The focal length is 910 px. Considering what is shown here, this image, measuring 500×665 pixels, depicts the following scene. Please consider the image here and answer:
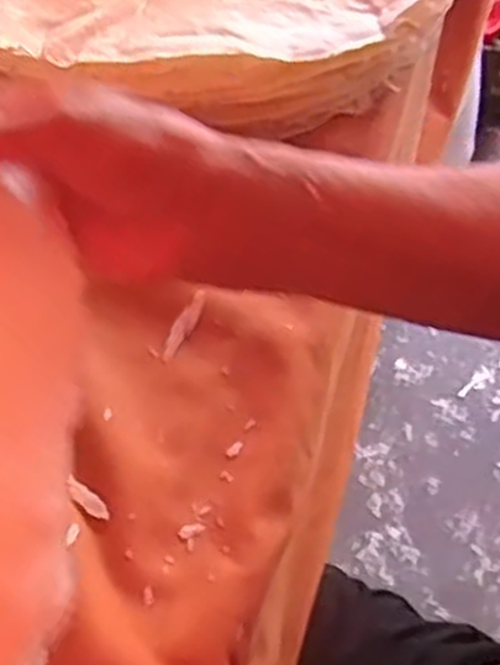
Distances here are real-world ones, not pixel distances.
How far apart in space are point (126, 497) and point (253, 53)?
0.241 meters

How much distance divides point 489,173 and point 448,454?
3.309ft

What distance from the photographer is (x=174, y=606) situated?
1.200 ft

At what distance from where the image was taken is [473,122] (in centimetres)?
157.4

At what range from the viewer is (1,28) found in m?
0.486

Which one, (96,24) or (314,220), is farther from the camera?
(96,24)

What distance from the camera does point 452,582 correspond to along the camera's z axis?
1241 millimetres

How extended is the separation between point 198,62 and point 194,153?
171 millimetres

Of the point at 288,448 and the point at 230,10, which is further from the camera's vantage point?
the point at 230,10

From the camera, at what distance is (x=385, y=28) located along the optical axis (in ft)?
1.676

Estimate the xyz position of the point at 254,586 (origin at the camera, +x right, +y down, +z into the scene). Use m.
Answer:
(0.001, 0.104, 0.378)

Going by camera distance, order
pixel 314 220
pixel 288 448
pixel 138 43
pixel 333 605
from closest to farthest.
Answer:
pixel 314 220 < pixel 288 448 < pixel 138 43 < pixel 333 605

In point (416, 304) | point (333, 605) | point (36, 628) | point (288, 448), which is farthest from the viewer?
point (333, 605)

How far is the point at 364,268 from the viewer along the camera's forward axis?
355mm

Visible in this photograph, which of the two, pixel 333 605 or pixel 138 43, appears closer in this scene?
pixel 138 43

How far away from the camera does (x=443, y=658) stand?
0.607 meters

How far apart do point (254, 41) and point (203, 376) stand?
7.45 inches

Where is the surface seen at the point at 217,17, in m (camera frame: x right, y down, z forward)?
(-0.018, -0.176, 0.505)

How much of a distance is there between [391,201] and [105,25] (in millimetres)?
235

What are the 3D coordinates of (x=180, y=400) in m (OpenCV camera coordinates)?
(-0.032, 0.031, 0.419)

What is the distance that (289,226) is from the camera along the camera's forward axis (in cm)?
33.7

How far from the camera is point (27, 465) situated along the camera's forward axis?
29.1 centimetres

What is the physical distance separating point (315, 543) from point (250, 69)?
26.5 centimetres
